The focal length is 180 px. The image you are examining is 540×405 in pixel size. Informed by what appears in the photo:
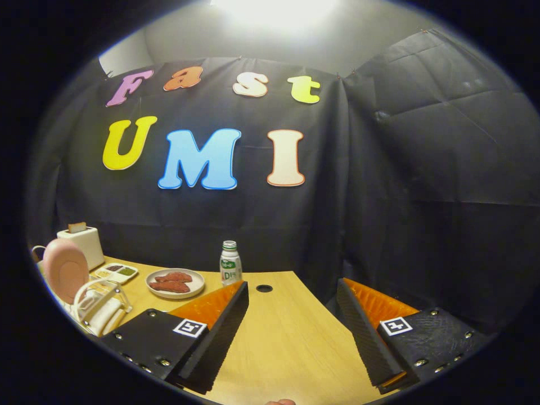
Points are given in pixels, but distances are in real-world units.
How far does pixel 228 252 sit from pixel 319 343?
336mm

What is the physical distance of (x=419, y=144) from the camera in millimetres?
439

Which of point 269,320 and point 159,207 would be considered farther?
point 159,207

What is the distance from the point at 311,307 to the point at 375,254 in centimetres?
37.4

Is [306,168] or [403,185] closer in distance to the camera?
[403,185]

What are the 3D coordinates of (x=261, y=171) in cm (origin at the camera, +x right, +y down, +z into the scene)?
(-3.9, -14.9, 77.2)

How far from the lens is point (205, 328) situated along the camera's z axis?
6.7 centimetres

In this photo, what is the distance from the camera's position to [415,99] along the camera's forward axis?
413 mm

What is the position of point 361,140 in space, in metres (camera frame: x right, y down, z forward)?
(0.414, -0.337, 0.738)

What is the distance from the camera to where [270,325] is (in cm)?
32.3

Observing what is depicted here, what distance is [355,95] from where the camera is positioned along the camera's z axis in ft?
2.535

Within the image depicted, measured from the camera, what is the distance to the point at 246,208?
0.754 m

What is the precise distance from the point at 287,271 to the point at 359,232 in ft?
1.226

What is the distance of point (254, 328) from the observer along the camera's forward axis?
31.1 centimetres

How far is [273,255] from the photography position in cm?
75.9

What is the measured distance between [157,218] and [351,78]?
1.339 metres

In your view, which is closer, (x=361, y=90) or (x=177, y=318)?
(x=177, y=318)

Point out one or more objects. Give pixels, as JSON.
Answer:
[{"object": "rack", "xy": [99, 306]}]
